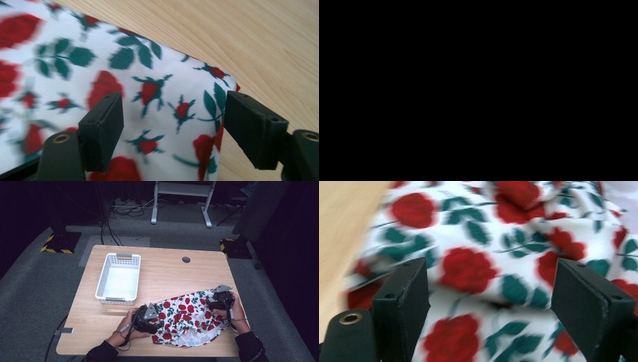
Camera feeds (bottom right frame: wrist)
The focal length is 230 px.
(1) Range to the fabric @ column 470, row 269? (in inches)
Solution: 5.1 inches.
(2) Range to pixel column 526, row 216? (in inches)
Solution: 6.4 inches.
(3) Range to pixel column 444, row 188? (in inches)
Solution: 6.7 inches.
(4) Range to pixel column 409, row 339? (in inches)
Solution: 3.0 inches.
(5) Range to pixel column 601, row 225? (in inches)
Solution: 5.9 inches.
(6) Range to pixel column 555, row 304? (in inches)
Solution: 4.0 inches.
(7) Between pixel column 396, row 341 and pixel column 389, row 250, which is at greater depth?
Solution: Pixel column 389, row 250.
